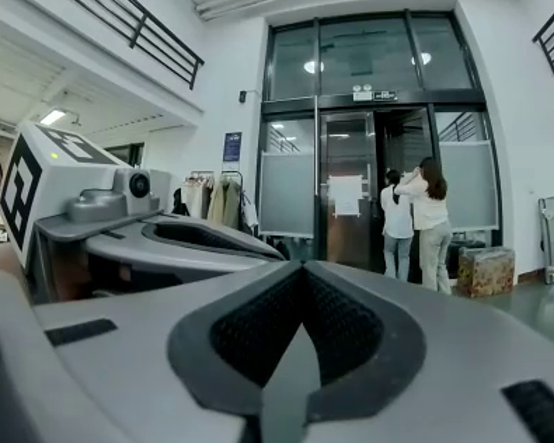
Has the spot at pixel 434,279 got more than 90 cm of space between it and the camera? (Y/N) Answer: Y
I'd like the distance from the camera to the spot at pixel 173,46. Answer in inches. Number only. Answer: 98.2
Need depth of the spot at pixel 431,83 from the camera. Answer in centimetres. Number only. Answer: 227.5
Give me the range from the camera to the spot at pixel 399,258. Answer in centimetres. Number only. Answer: 259.4
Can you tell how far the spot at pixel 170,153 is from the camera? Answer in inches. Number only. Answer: 137.0
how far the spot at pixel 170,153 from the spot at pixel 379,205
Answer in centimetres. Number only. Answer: 351.5
